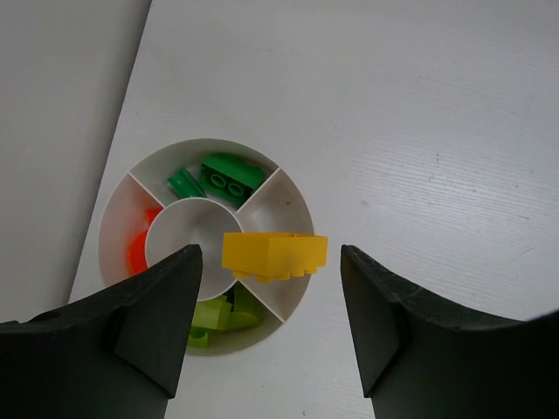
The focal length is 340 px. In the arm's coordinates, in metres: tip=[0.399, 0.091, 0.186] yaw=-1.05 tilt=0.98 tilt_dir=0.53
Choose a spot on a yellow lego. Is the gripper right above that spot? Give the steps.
Yellow lego: at (268, 257)
Where the gripper would land: (271, 250)
Gap right in the image ≈ -0.001 m
Gap up in the image ≈ -0.003 m
Image right, in the arm's axes = (cos(yaw), sin(yaw)) = (cos(-1.05), sin(-1.05)) = (0.498, -0.867)
Image up, in the arm's axes = (-sin(yaw), cos(yaw)) = (0.867, 0.498)
Move = gap right × image right + gap up × image up = -0.001 × (0.498, -0.867) + (-0.003) × (0.867, 0.498) = (-0.003, -0.001) m
Target = tip + move = (0.399, 0.091) + (-0.003, -0.001) = (0.396, 0.090) m
Distance to move = √((-0.003)² + (-0.001)²) = 0.003 m
Lined up (within 0.02 m)? 0.003 < 0.02, so yes
